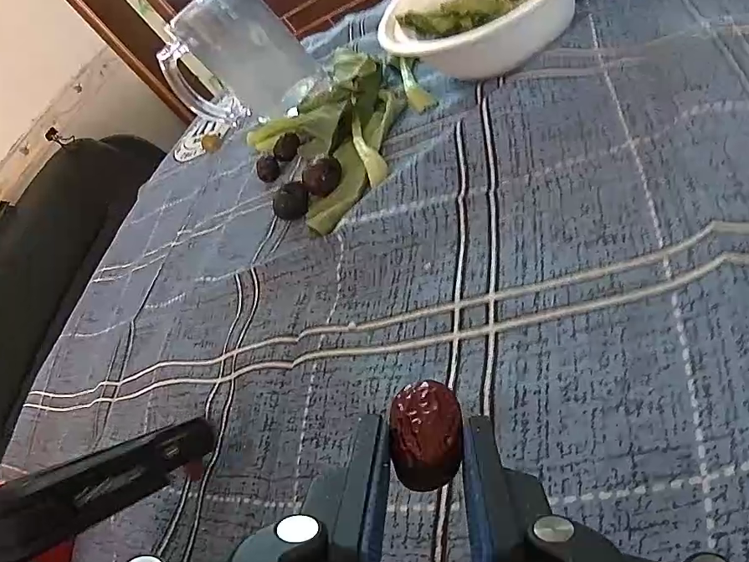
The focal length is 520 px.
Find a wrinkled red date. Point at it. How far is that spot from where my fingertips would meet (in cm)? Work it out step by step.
Where the fingertips would meet: at (428, 438), depth ≈ 12.9 cm
Wrinkled red date: at (423, 416), depth ≈ 11.6 cm
Ahead = object depth − fingertip depth = 11.6 − 12.9 = -1.3 cm
Right of the fingertips ≈ -0.1 cm
Down from the fingertips ≈ -0.9 cm
Total distance = √(ahead² + right² + down²) = √((-1.3)² + (-0.1)² + (-0.9)²) = 1.6 cm
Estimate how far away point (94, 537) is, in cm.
25.8
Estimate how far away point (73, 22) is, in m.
1.214
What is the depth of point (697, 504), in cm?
12.3
